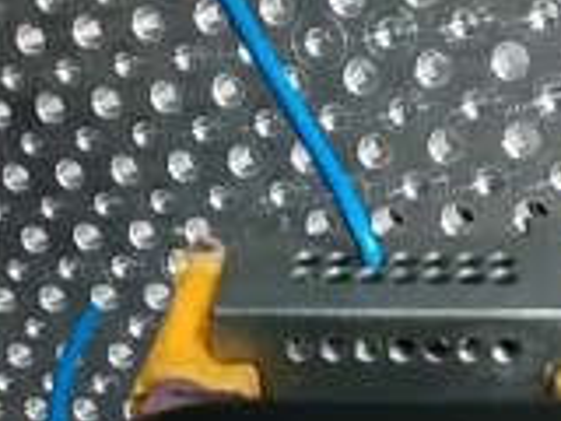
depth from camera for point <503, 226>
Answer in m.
0.267 meters or so.

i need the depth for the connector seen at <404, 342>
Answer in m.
0.118 meters, roughly.

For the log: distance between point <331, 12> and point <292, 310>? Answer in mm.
Around 164 millimeters, point to point.

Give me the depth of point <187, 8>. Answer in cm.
Approximately 28.8 centimeters.

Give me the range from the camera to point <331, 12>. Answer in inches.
Point <331, 12> sits about 10.6 inches away.

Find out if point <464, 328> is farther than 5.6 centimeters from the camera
yes

